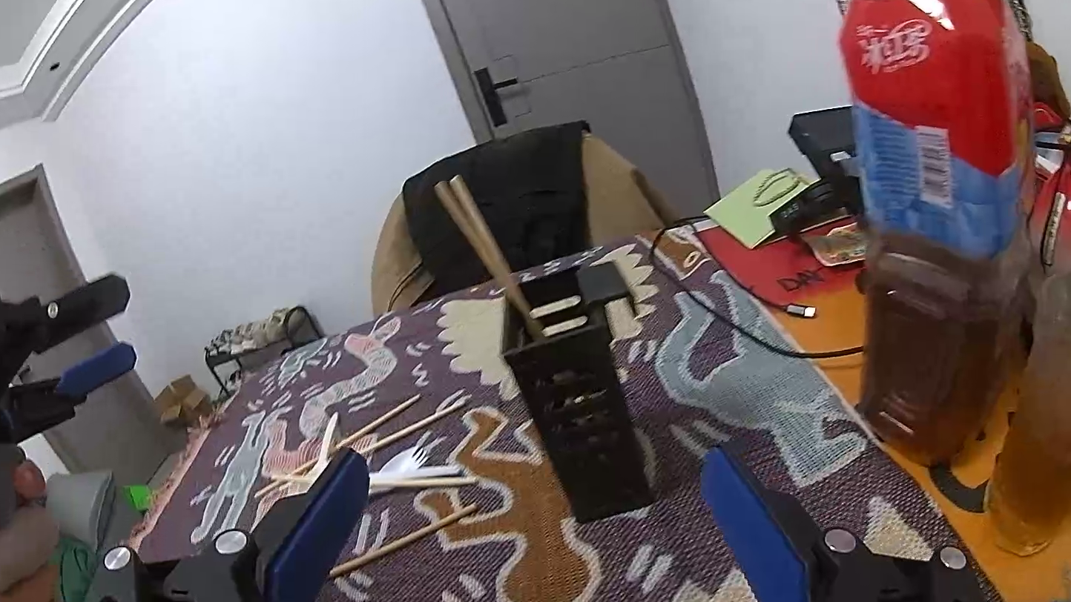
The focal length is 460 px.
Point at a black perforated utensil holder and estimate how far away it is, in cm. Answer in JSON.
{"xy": [568, 380], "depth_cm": 19.8}
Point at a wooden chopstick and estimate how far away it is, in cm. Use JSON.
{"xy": [449, 520], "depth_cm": 27.4}
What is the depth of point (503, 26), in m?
1.454
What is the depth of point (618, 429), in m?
0.214
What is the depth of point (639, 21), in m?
1.440
